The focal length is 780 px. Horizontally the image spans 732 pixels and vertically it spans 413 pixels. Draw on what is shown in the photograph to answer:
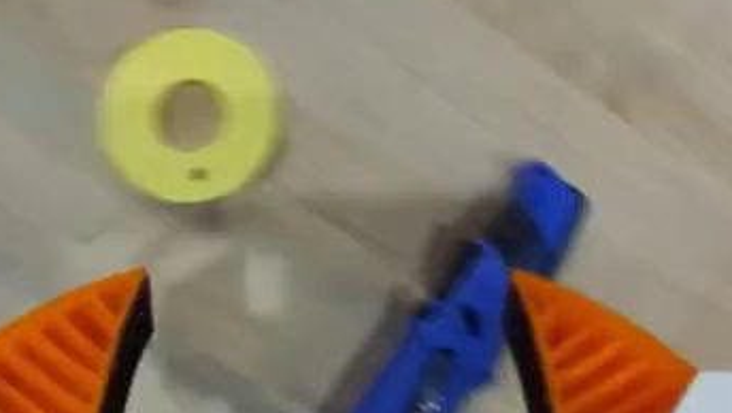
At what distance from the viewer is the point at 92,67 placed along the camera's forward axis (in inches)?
15.46

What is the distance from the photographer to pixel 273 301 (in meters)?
0.41

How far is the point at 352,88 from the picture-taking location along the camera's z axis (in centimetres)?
41.8

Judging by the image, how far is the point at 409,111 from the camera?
1.392 feet

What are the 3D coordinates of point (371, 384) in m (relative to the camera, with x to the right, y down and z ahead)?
(0.002, 0.091, 0.396)

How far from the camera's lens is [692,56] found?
0.45 m

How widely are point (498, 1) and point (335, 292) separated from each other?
0.591 ft

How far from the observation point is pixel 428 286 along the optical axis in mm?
429

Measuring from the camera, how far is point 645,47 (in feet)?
1.47

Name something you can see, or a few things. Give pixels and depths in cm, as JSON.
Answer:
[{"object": "blue screwdriver", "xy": [435, 373], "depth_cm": 38.7}]

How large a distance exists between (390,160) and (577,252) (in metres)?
0.12

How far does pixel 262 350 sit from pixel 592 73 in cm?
23.5

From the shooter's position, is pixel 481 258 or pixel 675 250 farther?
pixel 675 250

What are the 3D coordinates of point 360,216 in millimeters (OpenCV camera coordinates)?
(-3, 5, 421)

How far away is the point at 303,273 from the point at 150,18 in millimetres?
155

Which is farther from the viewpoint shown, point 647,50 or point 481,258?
point 647,50

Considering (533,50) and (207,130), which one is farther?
(533,50)

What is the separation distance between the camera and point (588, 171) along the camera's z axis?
0.44 metres
